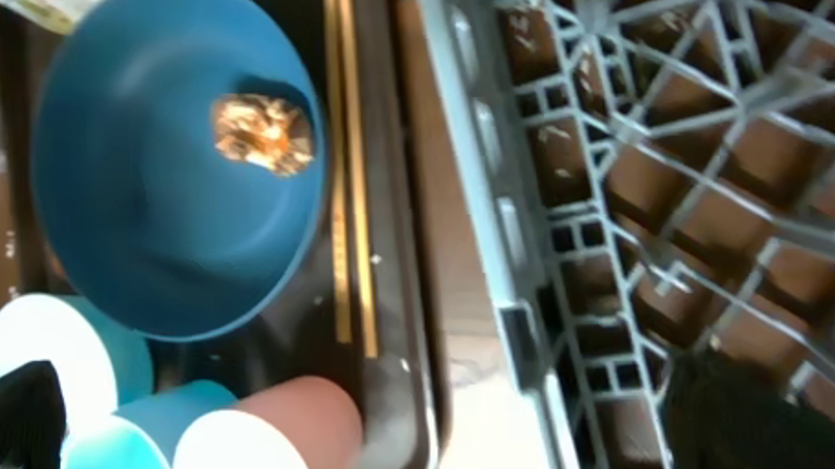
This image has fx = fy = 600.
If the light-blue cup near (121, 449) were slid to the bowl near (178, 228), which way would it move in the image, down or up? Answer: up
The light-blue cup left of the jaws? (yes/no) Answer: yes
What's the sideways direction that gets the gripper clear of the bowl near (178, 228)? Answer: right
